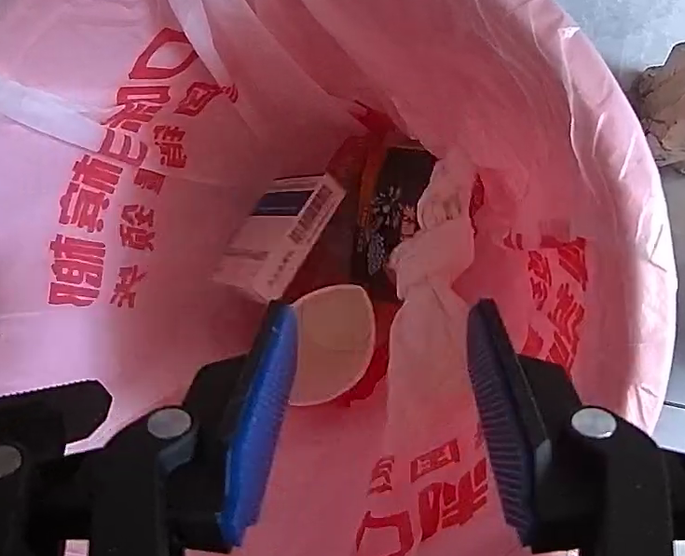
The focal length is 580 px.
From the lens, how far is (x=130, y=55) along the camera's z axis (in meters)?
0.215

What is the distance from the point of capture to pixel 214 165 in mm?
319

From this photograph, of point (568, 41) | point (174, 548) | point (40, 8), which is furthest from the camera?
point (40, 8)

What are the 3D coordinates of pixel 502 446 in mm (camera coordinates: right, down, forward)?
(26, 29, 90)

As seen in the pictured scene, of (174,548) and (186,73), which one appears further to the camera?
(186,73)

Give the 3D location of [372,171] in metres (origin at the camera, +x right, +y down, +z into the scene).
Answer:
(0.020, -0.071, 0.377)

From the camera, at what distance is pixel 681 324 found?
0.373m

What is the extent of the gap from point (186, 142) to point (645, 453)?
0.273 metres

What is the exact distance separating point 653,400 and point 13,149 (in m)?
0.239

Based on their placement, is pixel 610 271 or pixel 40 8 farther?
pixel 40 8

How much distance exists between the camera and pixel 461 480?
8.43 inches

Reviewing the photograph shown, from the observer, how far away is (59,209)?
0.243 meters

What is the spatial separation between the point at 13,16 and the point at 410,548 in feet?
0.761

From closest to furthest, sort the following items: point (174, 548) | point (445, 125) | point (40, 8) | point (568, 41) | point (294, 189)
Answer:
point (174, 548)
point (568, 41)
point (40, 8)
point (445, 125)
point (294, 189)

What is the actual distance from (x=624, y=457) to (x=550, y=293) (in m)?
0.133

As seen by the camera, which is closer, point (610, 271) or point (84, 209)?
point (610, 271)

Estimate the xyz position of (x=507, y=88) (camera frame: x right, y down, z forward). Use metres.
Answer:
(0.048, -0.054, 0.155)

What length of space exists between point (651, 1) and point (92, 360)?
17.45 inches

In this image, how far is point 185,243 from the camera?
330 mm

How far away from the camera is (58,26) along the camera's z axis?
174 millimetres

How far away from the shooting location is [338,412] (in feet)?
1.110

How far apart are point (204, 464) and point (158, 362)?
240 mm

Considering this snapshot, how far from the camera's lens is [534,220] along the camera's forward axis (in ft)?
0.621
